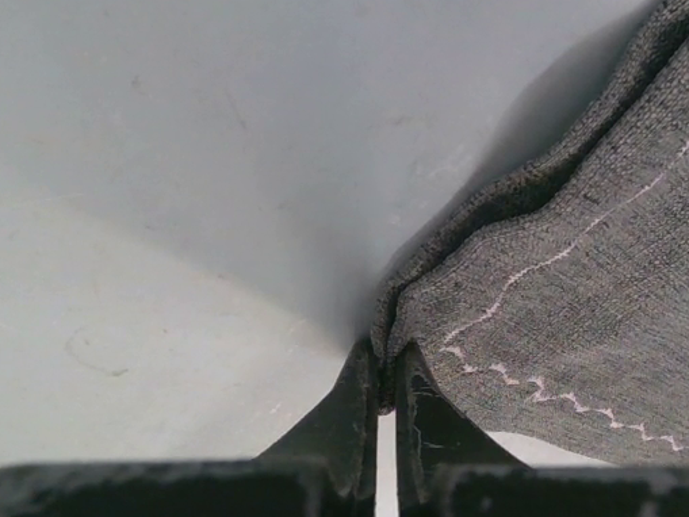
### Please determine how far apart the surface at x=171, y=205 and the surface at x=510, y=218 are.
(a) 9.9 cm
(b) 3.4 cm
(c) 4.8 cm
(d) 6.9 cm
(d) 6.9 cm

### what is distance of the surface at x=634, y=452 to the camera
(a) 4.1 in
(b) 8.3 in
(b) 8.3 in

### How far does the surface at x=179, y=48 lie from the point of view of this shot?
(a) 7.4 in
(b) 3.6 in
(b) 3.6 in

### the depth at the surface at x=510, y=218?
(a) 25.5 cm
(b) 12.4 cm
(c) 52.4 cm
(b) 12.4 cm

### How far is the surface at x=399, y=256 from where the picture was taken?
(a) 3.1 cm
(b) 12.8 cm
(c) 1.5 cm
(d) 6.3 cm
(b) 12.8 cm

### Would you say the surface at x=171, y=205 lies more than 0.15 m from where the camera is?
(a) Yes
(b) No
(b) No

